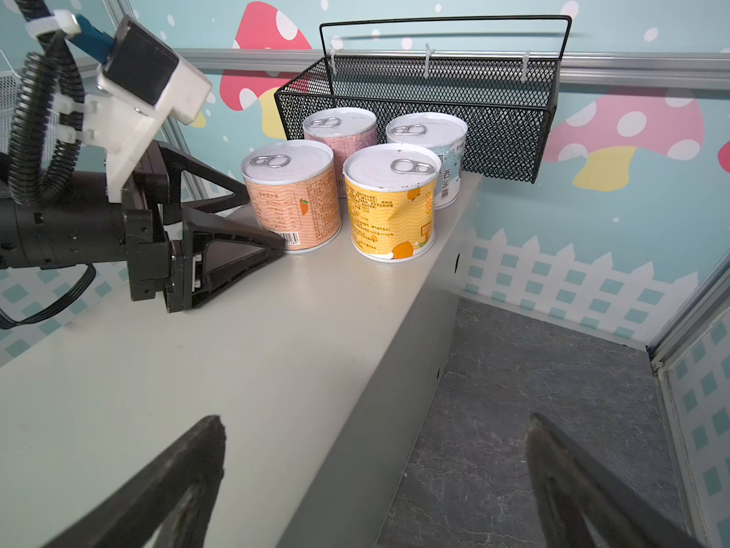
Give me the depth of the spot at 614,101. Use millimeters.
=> The camera is 407mm from the spot at 614,101.
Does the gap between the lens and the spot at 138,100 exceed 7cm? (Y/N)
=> Y
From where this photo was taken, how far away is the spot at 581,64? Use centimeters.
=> The depth is 38cm.
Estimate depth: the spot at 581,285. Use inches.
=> The camera is 23in from the spot at 581,285.
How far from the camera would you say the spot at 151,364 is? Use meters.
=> About 0.20m from the camera.
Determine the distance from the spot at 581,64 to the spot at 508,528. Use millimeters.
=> The distance is about 572mm.
